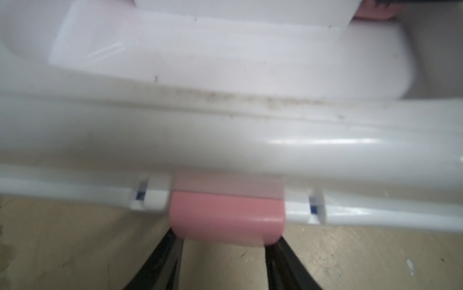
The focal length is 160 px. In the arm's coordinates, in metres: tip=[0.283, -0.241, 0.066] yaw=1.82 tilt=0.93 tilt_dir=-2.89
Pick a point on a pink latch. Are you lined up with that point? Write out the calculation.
Pink latch: pixel (226, 215)
Going straight down, the gripper lands at: (221, 234)
Gap right in the picture ≈ 0.002 m
Gap up in the picture ≈ 0.007 m
Picture right, in the arm's axes = (cos(yaw), sin(yaw)) = (cos(1.82), sin(1.82)) = (-0.247, 0.969)
Picture up, in the arm's axes = (-sin(yaw), cos(yaw)) = (-0.969, -0.247)
Move = gap right · picture right + gap up · picture up = 0.002 · (-0.247, 0.969) + 0.007 · (-0.969, -0.247) = (-0.007, 0.000) m
Target = tip + move = (0.283, -0.241) + (-0.007, 0.000) = (0.276, -0.241) m
Distance to move = √((-0.007)² + 0.000²) = 0.007 m
Lined up (within 0.02 m)? 0.007 < 0.02, so yes
